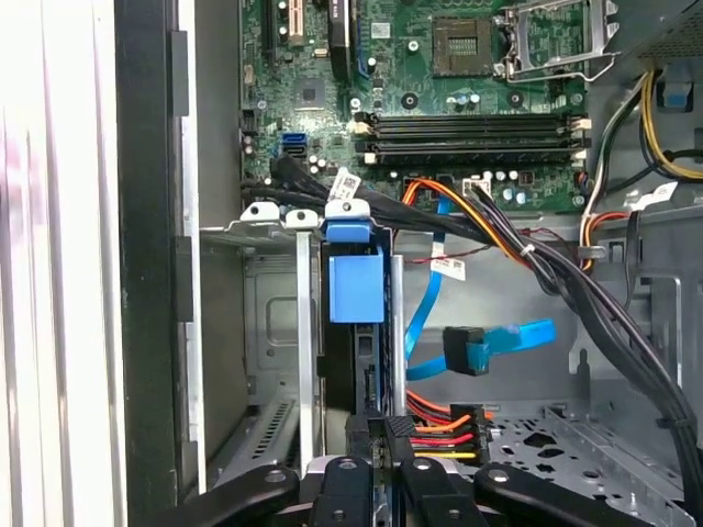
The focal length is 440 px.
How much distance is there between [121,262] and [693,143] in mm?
381

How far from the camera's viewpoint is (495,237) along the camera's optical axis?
25.4 centimetres

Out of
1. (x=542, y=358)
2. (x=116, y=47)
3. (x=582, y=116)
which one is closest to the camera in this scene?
(x=116, y=47)

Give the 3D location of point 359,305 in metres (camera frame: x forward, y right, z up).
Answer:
(0.171, 0.004, -0.014)

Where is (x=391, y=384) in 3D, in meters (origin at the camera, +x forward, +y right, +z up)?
(0.183, 0.018, -0.049)

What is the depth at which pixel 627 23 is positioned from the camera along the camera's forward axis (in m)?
0.269

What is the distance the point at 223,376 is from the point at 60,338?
0.548 ft

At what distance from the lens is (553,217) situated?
1.032ft

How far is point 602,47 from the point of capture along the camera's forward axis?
0.281 metres

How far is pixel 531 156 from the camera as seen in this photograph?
0.954 feet

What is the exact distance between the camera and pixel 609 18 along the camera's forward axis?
11.08 inches

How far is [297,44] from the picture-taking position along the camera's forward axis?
307mm

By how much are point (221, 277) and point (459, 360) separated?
0.492 feet

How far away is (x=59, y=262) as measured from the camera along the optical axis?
1.095 ft

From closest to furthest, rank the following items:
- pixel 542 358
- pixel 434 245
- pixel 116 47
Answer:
pixel 116 47, pixel 434 245, pixel 542 358

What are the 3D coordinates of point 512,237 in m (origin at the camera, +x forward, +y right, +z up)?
(0.252, 0.095, 0.018)

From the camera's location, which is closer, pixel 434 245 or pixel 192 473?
pixel 192 473

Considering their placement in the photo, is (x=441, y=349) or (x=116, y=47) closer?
(x=116, y=47)

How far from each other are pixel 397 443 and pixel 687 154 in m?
0.320

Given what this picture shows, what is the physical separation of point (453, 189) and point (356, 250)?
11.6 centimetres

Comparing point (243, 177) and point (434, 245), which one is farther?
point (243, 177)

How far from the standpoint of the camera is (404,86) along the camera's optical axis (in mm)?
309

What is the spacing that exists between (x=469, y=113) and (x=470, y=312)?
0.473 feet
